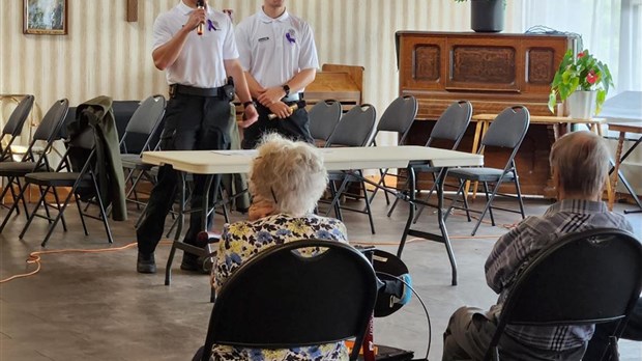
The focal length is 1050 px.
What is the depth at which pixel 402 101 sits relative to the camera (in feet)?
28.3

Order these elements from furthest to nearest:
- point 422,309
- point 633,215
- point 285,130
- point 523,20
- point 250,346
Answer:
point 523,20
point 633,215
point 285,130
point 422,309
point 250,346

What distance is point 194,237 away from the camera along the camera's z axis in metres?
5.89

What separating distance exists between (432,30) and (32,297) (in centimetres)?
641

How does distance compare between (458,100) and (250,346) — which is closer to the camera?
(250,346)

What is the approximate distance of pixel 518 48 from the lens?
9.38 m

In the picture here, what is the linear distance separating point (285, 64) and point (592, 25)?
477 centimetres

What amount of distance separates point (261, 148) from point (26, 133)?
6899 mm

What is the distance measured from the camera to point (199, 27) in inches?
219

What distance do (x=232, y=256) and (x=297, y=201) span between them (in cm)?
23

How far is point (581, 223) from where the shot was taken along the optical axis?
9.73ft

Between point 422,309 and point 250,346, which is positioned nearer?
point 250,346

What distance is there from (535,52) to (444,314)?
476 cm

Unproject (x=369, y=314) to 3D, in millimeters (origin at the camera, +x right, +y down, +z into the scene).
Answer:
(122, 341, 2678)

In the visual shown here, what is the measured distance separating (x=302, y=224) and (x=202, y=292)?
285 cm

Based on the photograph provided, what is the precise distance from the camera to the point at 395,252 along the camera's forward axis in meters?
6.86

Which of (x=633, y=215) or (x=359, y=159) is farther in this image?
(x=633, y=215)

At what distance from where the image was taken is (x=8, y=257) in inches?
254

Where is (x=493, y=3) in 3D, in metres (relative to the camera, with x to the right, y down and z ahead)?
(1.53, -1.57, 9.36)

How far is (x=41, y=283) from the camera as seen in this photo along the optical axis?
572 cm

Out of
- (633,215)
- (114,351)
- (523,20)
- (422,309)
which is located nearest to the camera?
(114,351)

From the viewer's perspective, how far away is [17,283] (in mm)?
5711

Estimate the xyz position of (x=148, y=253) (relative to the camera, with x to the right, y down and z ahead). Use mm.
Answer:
(-976, 413, 5965)
